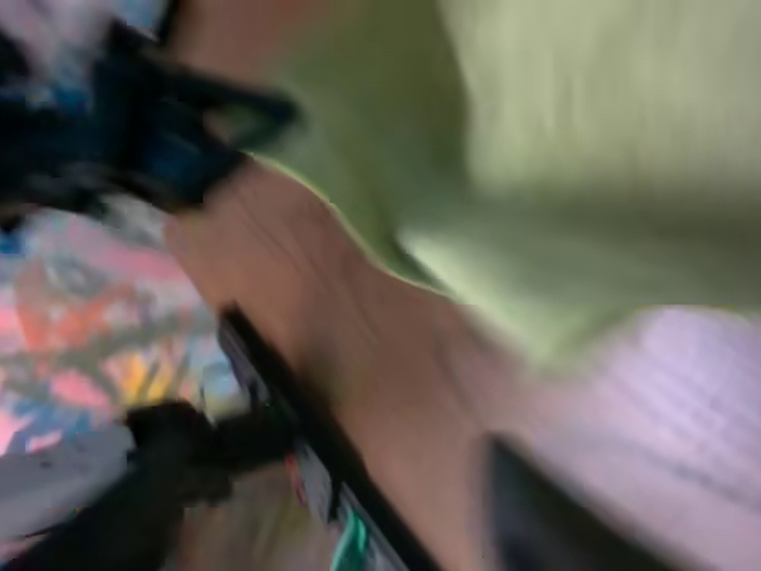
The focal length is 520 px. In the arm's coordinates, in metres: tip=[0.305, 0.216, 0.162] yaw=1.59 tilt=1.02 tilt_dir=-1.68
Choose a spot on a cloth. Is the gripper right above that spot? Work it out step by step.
Cloth: at (649, 143)
Spot straight below the gripper: (747, 303)
Gap right in the picture ≈ -0.044 m
Gap up in the picture ≈ 0.053 m
Picture right, in the arm's axes = (cos(yaw), sin(yaw)) = (cos(1.59), sin(1.59)) = (-0.019, 1.000)
Picture up, in the arm's axes = (-sin(yaw), cos(yaw)) = (-1.000, -0.019)
Move = gap right × picture right + gap up × picture up = -0.044 × (-0.019, 1.000) + 0.053 × (-1.000, -0.019) = (-0.052, -0.045) m
Target = tip + move = (0.305, 0.216) + (-0.052, -0.045) = (0.253, 0.171) m
Length of the move = √((-0.052)² + (-0.045)²) = 0.069 m
Lined up (within 0.02 m)? 0.069 ≥ 0.02, so no
